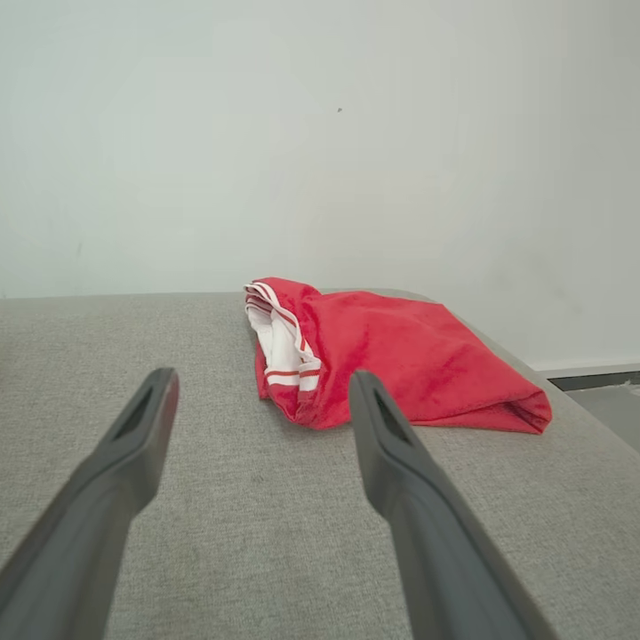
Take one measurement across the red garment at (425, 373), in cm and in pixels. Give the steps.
Real size: about 19.8 cm
Endpoints: (256, 347), (543, 392)
Size in pixels = sqrt((543 - 256)^2 + (392 - 347)^2) = 291 px
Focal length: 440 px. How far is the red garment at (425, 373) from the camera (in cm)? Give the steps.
Depth = focal length * real size / size in pixels = 440 * 19.8 / 291 = 29.9 cm
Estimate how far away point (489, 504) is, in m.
0.243
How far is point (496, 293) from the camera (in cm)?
81.3
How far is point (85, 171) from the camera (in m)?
0.600
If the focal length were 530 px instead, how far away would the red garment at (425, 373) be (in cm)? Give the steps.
Depth = focal length * real size / size in pixels = 530 * 19.8 / 291 = 36.1 cm
